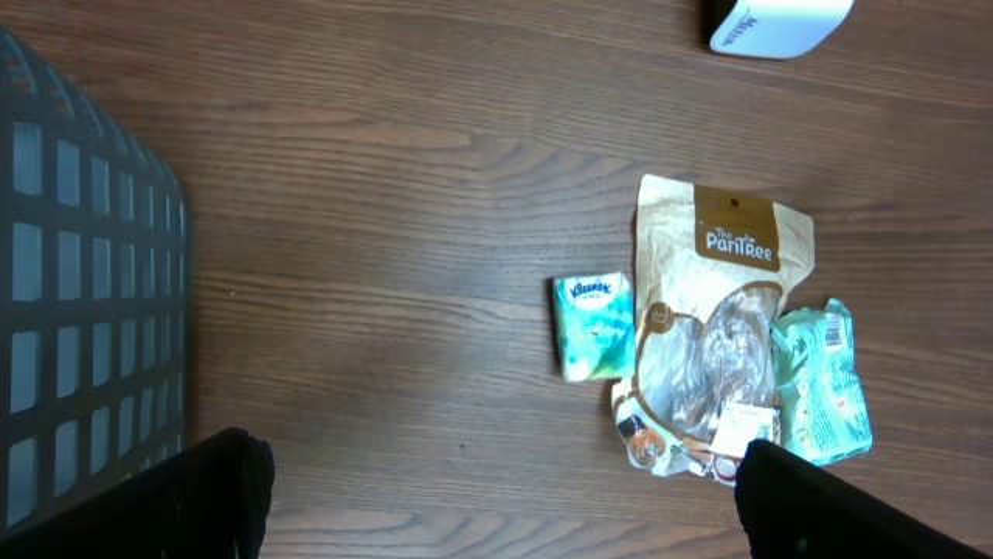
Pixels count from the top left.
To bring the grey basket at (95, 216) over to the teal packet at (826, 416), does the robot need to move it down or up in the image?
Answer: Down
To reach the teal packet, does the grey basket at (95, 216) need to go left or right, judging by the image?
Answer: Right
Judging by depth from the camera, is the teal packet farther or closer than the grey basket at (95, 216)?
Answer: Farther
